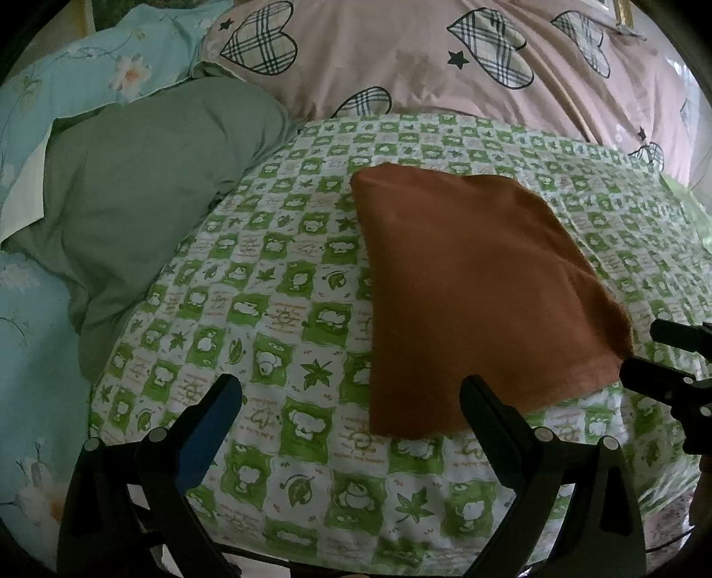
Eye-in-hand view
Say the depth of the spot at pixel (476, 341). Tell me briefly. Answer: 0.164 m.
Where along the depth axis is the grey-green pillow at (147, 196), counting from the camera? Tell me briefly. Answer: Roughly 0.269 m.
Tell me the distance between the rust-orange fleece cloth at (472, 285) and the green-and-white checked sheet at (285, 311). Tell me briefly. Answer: About 0.163 m.
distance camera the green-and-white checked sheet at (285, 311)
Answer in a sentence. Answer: The depth is 0.250 m.
